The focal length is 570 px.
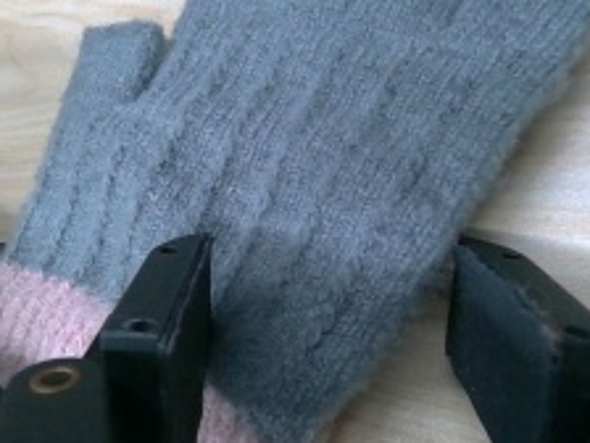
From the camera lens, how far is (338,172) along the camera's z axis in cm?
11.0

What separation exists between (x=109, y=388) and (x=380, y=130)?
6.8cm

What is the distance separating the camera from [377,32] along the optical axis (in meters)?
0.118

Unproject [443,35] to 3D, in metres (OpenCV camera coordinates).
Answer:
(0.029, -0.036, 0.113)

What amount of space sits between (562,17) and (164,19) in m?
0.110

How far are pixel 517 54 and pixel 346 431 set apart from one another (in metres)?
0.079

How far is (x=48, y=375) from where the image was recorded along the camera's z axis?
6.3cm

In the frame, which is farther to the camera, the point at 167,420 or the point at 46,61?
the point at 46,61

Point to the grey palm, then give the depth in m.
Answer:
(338, 185), 0.109 m

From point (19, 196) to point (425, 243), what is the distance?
140mm

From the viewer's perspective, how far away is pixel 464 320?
87 millimetres

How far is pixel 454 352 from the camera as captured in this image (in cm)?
9.3

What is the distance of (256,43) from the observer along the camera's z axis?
0.128 m

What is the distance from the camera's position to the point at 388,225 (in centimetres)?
10.3

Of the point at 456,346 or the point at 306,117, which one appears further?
the point at 306,117

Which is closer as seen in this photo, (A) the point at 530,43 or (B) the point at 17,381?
(B) the point at 17,381

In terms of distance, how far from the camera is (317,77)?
0.388 feet

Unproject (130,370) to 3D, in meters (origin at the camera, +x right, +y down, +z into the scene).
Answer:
(-0.019, 0.018, 0.066)
